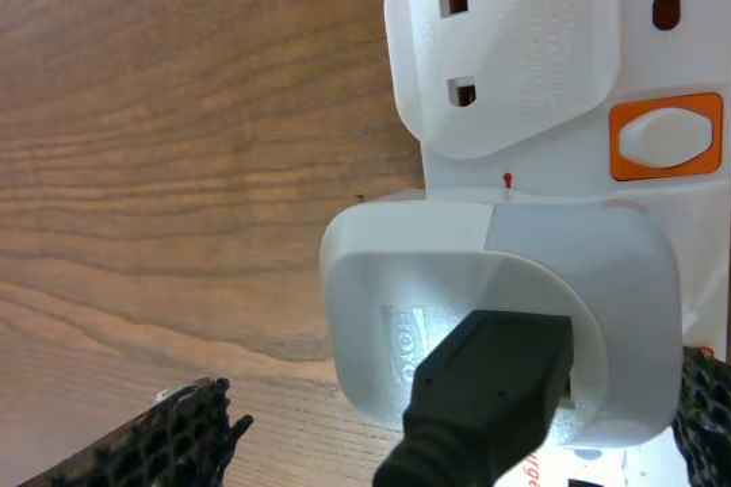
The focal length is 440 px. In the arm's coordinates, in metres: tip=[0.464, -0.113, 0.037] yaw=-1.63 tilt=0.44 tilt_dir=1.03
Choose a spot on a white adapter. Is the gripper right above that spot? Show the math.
White adapter: pixel (566, 95)
Where the gripper would land: (427, 402)
Error right in the picture ≈ 0.022 m
Error up in the picture ≈ 0.064 m
Picture right, in the arm's axes = (cos(yaw), sin(yaw)) = (cos(-1.63), sin(-1.63)) = (-0.059, -0.998)
Picture up, in the arm's axes = (-sin(yaw), cos(yaw)) = (0.998, -0.059)
Move = error right × picture right + error up × picture up = 0.022 × (-0.059, -0.998) + 0.064 × (0.998, -0.059) = (0.063, -0.026) m
Goal = tip + move = (0.464, -0.113) + (0.063, -0.026) = (0.527, -0.139) m
Distance to move = √(0.063² + (-0.026)²) = 0.068 m
Lined up (within 0.02 m)? 0.068 ≥ 0.02, so no
